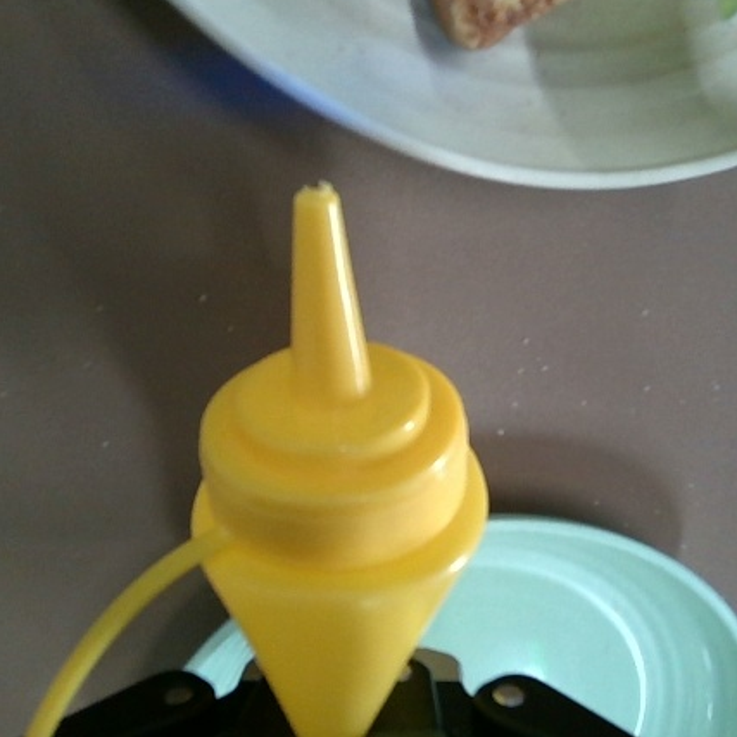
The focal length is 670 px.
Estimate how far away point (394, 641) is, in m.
0.10
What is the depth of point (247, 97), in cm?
12.7
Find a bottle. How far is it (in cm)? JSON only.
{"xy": [337, 465], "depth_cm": 9.2}
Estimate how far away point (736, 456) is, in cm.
21.3
